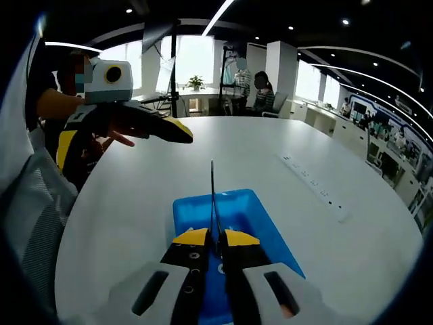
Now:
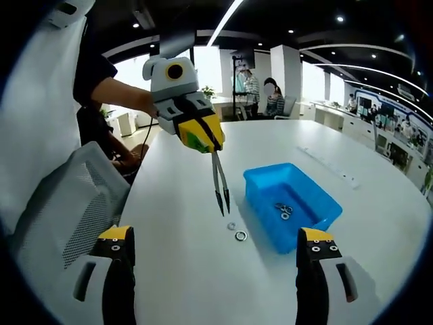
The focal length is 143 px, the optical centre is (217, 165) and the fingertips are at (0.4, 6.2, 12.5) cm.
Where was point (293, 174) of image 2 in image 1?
[251, 205]
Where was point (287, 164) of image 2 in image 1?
[245, 191]
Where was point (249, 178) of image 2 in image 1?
[179, 210]
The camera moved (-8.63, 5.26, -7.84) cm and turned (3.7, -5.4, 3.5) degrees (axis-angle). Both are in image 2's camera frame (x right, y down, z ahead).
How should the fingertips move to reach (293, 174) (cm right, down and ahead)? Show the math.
Same point in image 1: (251, 205)
Lens distortion: small
Corrected for the turn = (251, 205) rotated by (-3.7, 5.4, -3.5) degrees = (269, 214)
Parallax in y = 214 − 174 = 40 px
Pixels from centre = 214 − 165 = 49 px
Depth = (focal length × move down − pixels from centre × move ahead) / parallax = (143 × 5.26 − 49 × (-7.84)) / 40 = (752.18 − (-384.16)) / 40 = 1136.34 / 40 = 28.4 cm
Right of the camera ≈ 16.7 cm
Down from the camera ≈ 1.9 cm
Offset = (right, down, depth) − fingertips = (16.7, 1.9, 28.4) − (0.4, 6.2, 12.5) = (16.3, -4.3, 15.9) cm
If I closed now, would that point be between the fingertips? no
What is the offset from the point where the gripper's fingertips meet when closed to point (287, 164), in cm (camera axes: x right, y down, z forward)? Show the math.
Same point in image 1: (245, 191)
Lens distortion: small
Corrected for the turn = (245, 191) rotated by (-3.7, 5.4, -3.5) degrees = (262, 199)
Parallax in y = 199 − 164 = 35 px
Pixels from centre = 199 − 165 = 34 px
Depth = (focal length × move down − pixels from centre × move ahead) / parallax = (143 × 5.26 − 34 × (-7.84)) / 35 = (752.18 − (-266.56)) / 35 = 1018.74 / 35 = 29.1 cm
Right of the camera ≈ 15.5 cm
Down from the camera ≈ -0.3 cm
Offset = (right, down, depth) − fingertips = (15.5, -0.3, 29.1) − (0.4, 6.2, 12.5) = (15.1, -6.5, 16.6) cm
If I closed now, would that point be between the fingertips? no
